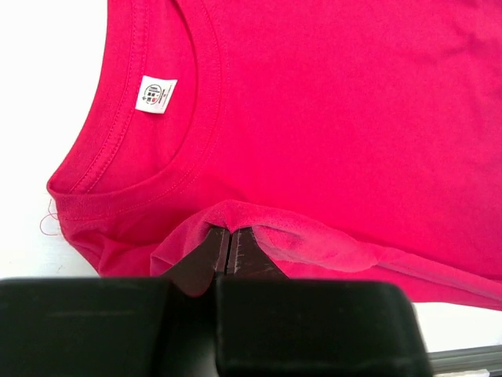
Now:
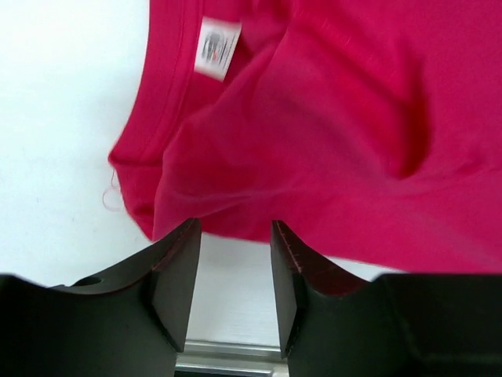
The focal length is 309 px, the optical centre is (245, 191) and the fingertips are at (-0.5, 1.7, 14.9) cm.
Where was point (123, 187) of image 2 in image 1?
[61, 214]
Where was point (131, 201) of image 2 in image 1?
[69, 227]
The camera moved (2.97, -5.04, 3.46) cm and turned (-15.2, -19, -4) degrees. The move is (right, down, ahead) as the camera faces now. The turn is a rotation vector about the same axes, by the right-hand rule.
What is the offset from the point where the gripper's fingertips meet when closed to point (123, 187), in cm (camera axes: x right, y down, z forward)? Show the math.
In image 1: (61, 214)
Lens distortion: small
Without the rotation = (61, 214) rotated by (15.2, 19, 4) degrees = (181, 125)
Shift in y = 125 - 187 = -62 px
Pixels from centre = 125 - 191 = -66 px
Depth = (focal length × move down - pixels from centre × move ahead) / shift = (309 × (-5.04) - (-66) × 3.46) / (-62) = (-1557.36 - (-228.36)) / (-62) = -1329 / (-62) = 21.4 cm
Right of the camera = (x - centre x) × depth / focal length = (123 - 245) × 21.4 / 309 = -8.4 cm
Down from the camera = (y - centre y) × depth / focal length = (187 - 191) × 21.4 / 309 = -0.3 cm
From the fingertips = (right, down, depth) - fingertips = (-8.4, -0.3, 21.4) - (-0.5, 1.7, 14.9) = (-7.9, -2.0, 6.5) cm
Would the fingertips close on that exact spot? no
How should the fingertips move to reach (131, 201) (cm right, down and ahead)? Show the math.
In image 1: (69, 227)
Lens distortion: small
Without the rotation = (69, 227) rotated by (15.2, 19, 4) degrees = (187, 137)
Shift in y = 137 - 201 = -64 px
Pixels from centre = 137 - 191 = -54 px
Depth = (focal length × move down - pixels from centre × move ahead) / shift = (309 × (-5.04) - (-54) × 3.46) / (-64) = (-1557.36 - (-186.84)) / (-64) = -1370.52 / (-64) = 21.4 cm
Right of the camera = (x - centre x) × depth / focal length = (131 - 245) × 21.4 / 309 = -7.9 cm
Down from the camera = (y - centre y) × depth / focal length = (201 - 191) × 21.4 / 309 = 0.7 cm
From the fingertips = (right, down, depth) - fingertips = (-7.9, 0.7, 21.4) - (-0.5, 1.7, 14.9) = (-7.4, -1.0, 6.5) cm
Would the fingertips close on that exact spot? no
